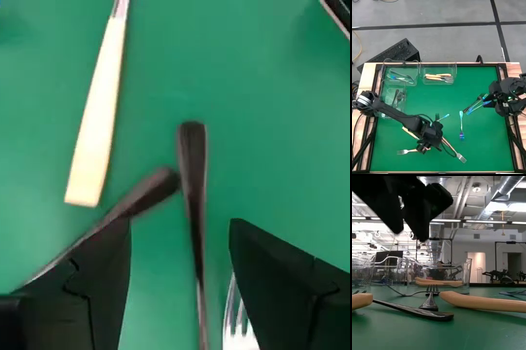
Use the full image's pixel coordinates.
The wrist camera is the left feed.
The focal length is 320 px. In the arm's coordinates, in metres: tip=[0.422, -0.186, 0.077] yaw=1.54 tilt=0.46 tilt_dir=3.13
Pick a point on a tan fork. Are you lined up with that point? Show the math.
Tan fork: pixel (97, 111)
Going straight down, the gripper lands at: (171, 225)
Gap right in the picture: about -0.042 m
Gap up in the picture: about 0.064 m
Picture right, in the arm's axes = (cos(yaw), sin(yaw)) = (cos(1.54), sin(1.54)) = (0.031, 1.000)
Picture up, in the arm's axes = (-sin(yaw), cos(yaw)) = (-1.000, 0.031)
Move = gap right * picture right + gap up * picture up = -0.042 * (0.031, 1.000) + 0.064 * (-1.000, 0.031) = (-0.065, -0.040) m
Goal = tip + move = (0.422, -0.186) + (-0.065, -0.040) = (0.357, -0.226) m
Length of the move = sqrt((-0.065)^2 + (-0.040)^2) = 0.076 m
Lined up (within 0.02 m)? 0.076 >= 0.02, so no
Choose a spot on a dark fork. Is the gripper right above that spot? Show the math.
Dark fork: pixel (192, 194)
Going straight down, the gripper lands at: (171, 225)
Gap right in the picture: about 0.011 m
Gap up in the picture: about 0.017 m
Picture right, in the arm's axes = (cos(yaw), sin(yaw)) = (cos(1.54), sin(1.54)) = (0.031, 1.000)
Picture up, in the arm's axes = (-sin(yaw), cos(yaw)) = (-1.000, 0.031)
Move = gap right * picture right + gap up * picture up = 0.011 * (0.031, 1.000) + 0.017 * (-1.000, 0.031) = (-0.017, 0.012) m
Goal = tip + move = (0.422, -0.186) + (-0.017, 0.012) = (0.405, -0.174) m
Length of the move = sqrt((-0.017)^2 + 0.012^2) = 0.021 m
Lined up (within 0.02 m)? 0.021 >= 0.02, so no
